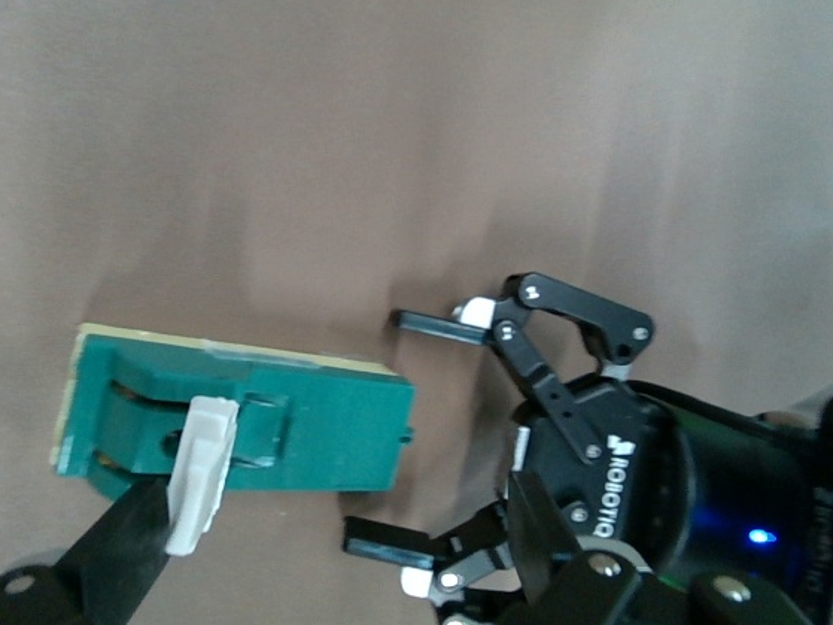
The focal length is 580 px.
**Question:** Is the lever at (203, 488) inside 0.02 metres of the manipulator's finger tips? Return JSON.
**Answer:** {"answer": false}

